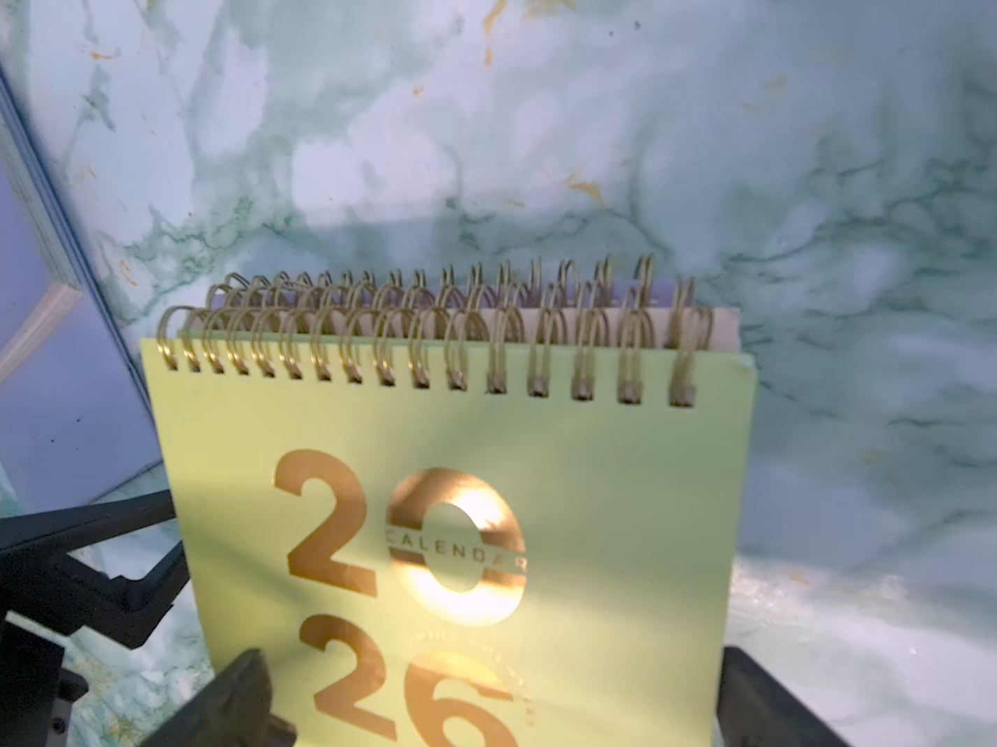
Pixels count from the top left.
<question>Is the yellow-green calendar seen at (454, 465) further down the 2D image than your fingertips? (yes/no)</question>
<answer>no</answer>
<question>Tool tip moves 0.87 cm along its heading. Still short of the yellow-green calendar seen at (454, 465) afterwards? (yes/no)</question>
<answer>yes</answer>
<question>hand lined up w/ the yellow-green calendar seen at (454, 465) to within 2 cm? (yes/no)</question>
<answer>no</answer>
